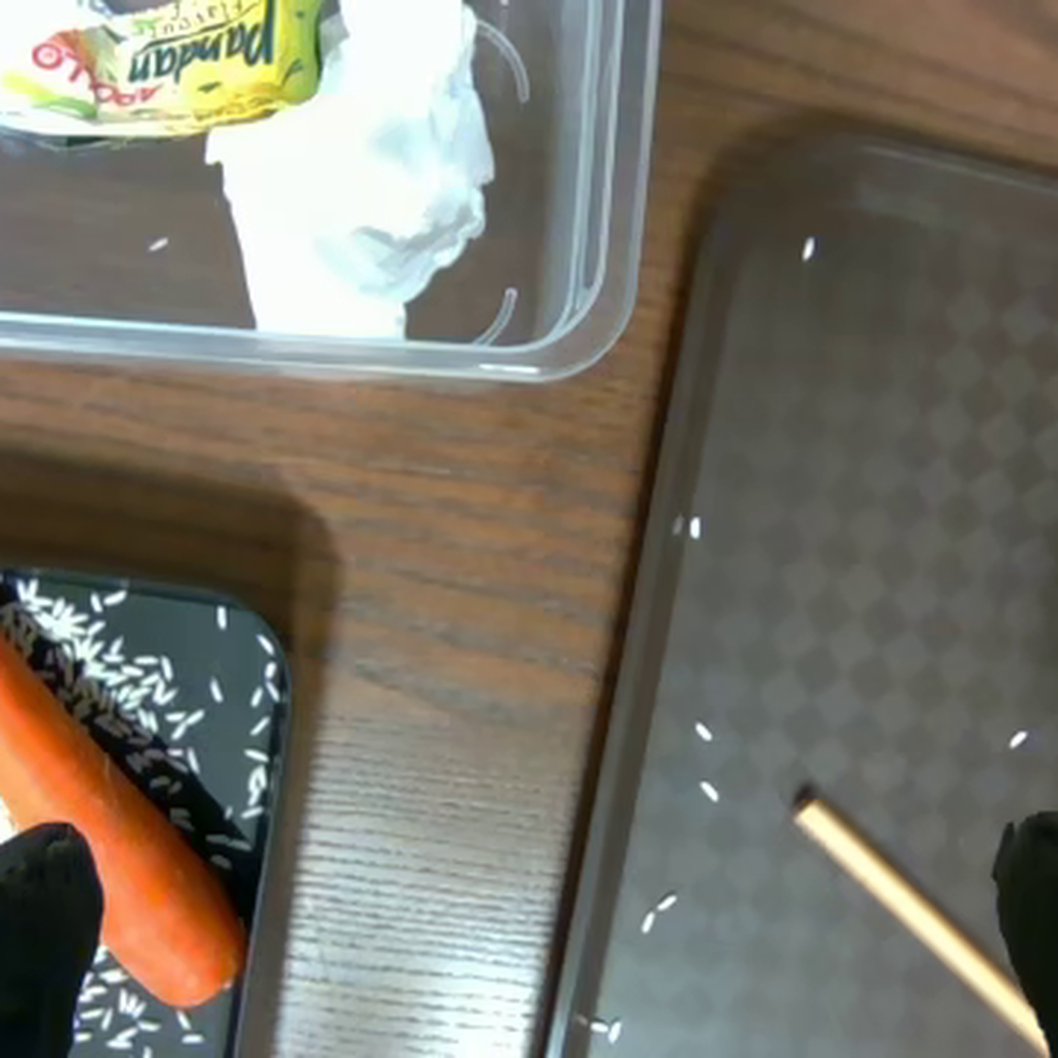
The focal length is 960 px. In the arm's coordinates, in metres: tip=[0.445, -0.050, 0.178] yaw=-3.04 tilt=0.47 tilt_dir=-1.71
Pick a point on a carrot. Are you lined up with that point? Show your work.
Carrot: pixel (168, 930)
Going straight down, the gripper lands at: (472, 645)
Offset right in the image ~ -0.080 m
Offset up in the image ~ -0.070 m
Image right, in the arm's axes = (cos(yaw), sin(yaw)) = (cos(-3.04), sin(-3.04)) = (-0.995, -0.101)
Image up, in the arm's axes = (-sin(yaw), cos(yaw)) = (0.101, -0.995)
Move = offset right * image right + offset up * image up = -0.080 * (-0.995, -0.101) + (-0.070) * (0.101, -0.995) = (0.073, 0.078) m
New position = tip + move = (0.445, -0.050) + (0.073, 0.078) = (0.518, 0.028) m
Length of the move = sqrt(0.073**2 + 0.078**2) = 0.107 m
Lined up (within 0.02 m)? 0.107 >= 0.02, so no
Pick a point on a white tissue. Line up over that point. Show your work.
White tissue: pixel (357, 171)
Going straight down, the gripper lands at: (472, 645)
Offset right in the image ~ -0.032 m
Offset up in the image ~ 0.126 m
Image right, in the arm's axes = (cos(yaw), sin(yaw)) = (cos(-3.04), sin(-3.04)) = (-0.995, -0.101)
Image up, in the arm's axes = (-sin(yaw), cos(yaw)) = (0.101, -0.995)
Move = offset right * image right + offset up * image up = -0.032 * (-0.995, -0.101) + 0.126 * (0.101, -0.995) = (0.045, -0.122) m
New position = tip + move = (0.445, -0.050) + (0.045, -0.122) = (0.490, -0.172) m
Length of the move = sqrt(0.045**2 + (-0.122)**2) = 0.130 m
Lined up before moving (within 0.02 m)? 0.130 >= 0.02, so no
